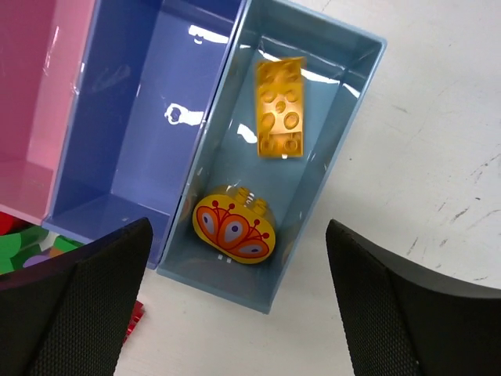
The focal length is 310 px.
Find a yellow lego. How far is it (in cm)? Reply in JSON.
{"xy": [233, 221], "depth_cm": 21.8}
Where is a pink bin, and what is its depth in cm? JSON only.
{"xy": [42, 33], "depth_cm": 22.1}
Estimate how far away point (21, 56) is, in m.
0.212
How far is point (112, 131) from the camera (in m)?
0.220
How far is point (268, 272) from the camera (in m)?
0.217
